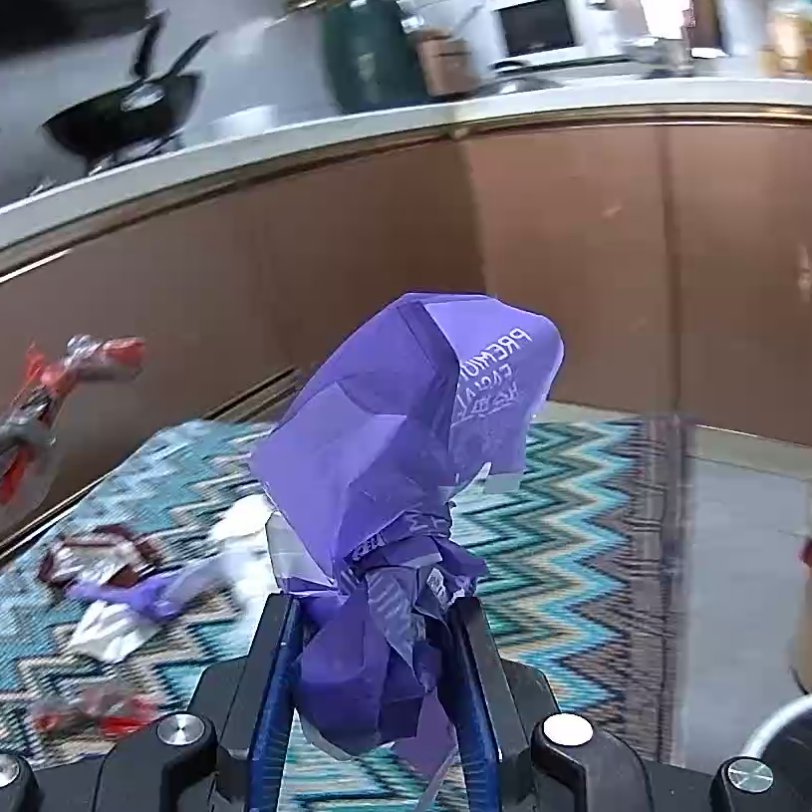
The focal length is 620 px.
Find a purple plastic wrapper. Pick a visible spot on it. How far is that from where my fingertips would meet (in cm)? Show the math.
Where the fingertips would meet: pixel (378, 622), depth ≈ 12.9 cm
Purple plastic wrapper: pixel (409, 424), depth ≈ 9.7 cm
Ahead = object depth - fingertip depth = 9.7 - 12.9 = -3.2 cm
Right of the fingertips ≈ 0.5 cm
Down from the fingertips ≈ -4.1 cm
Straight-line distance = √(ahead² + right² + down²) = √((-3.2)² + 0.5² + (-4.1)²) = 5.2 cm
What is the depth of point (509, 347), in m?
0.099
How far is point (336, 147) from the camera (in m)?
0.962
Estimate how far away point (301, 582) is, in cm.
11.2
